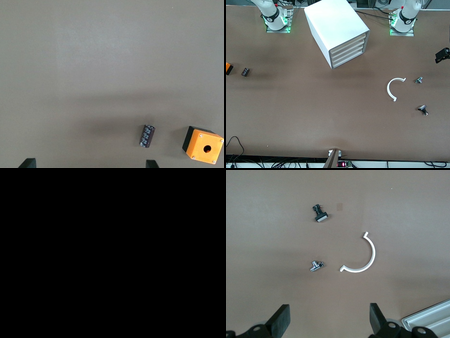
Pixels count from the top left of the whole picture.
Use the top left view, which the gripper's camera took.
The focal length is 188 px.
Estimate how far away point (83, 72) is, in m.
0.54
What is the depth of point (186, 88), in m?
0.54
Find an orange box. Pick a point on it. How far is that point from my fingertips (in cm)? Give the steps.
Where the fingertips would meet: at (92, 164), depth ≈ 16.4 cm
Orange box: at (203, 146), depth ≈ 50.2 cm
Forward = object depth - fingertip depth = 50.2 - 16.4 = 33.8 cm
Right of the fingertips ≈ 27.7 cm
Down from the fingertips ≈ 7.5 cm
Straight-line distance = √(forward² + right² + down²) = √(33.8² + 27.7² + 7.5²) = 44.3 cm
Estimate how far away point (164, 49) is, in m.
0.52
